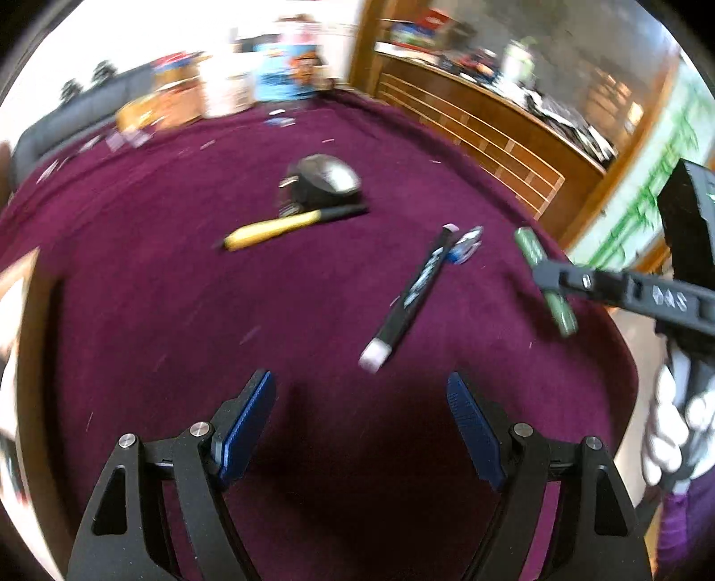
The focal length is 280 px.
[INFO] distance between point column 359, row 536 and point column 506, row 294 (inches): 8.9
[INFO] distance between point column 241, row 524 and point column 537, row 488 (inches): 5.5
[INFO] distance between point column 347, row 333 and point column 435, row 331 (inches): 2.5
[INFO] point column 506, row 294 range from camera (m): 0.227
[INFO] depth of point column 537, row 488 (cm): 4.5
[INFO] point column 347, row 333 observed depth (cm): 17.8
